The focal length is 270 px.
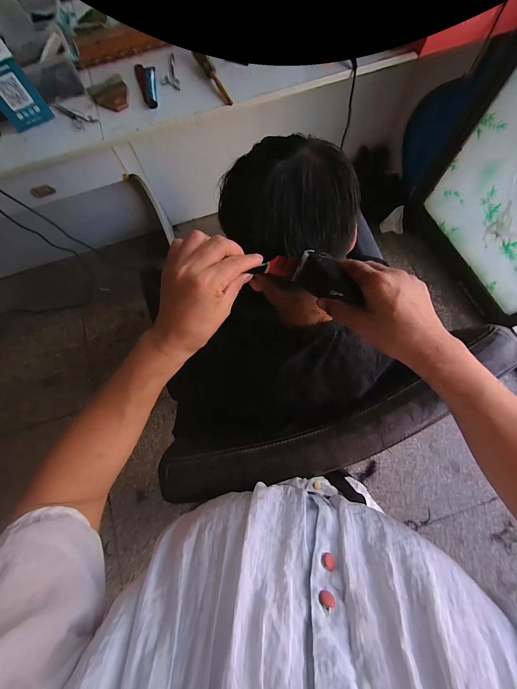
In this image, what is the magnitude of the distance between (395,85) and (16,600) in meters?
1.926

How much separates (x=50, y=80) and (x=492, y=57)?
4.728 ft

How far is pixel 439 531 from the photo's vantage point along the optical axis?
1.120m

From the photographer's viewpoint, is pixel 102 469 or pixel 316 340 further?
pixel 316 340

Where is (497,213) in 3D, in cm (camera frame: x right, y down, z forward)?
(100.5, -54.9, 111.7)

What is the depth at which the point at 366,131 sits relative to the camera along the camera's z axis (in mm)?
1433

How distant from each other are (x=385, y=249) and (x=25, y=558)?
175.3 cm

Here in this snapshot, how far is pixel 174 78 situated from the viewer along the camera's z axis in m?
0.828

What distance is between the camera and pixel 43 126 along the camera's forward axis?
2.666ft

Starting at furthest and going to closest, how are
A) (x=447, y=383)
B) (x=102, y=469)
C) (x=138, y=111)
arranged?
(x=138, y=111)
(x=102, y=469)
(x=447, y=383)

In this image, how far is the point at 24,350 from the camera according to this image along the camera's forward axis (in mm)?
1411

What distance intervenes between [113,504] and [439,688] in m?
1.385

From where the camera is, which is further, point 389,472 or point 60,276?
point 60,276

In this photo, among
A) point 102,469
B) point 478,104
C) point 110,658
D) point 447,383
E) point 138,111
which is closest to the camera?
point 110,658

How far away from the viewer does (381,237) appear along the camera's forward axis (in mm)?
1555

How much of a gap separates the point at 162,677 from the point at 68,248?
1.449 m

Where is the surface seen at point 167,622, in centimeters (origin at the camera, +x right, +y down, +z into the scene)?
(-5.8, 17.6, 16.8)

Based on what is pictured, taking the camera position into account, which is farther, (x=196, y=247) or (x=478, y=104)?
(x=478, y=104)

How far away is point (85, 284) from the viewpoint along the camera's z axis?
172.8 centimetres

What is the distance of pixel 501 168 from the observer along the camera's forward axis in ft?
3.428

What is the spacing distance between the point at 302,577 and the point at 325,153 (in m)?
0.393

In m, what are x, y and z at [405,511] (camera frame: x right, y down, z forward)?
(0.633, 0.719, 1.145)

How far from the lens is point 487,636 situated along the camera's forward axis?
0.164 m
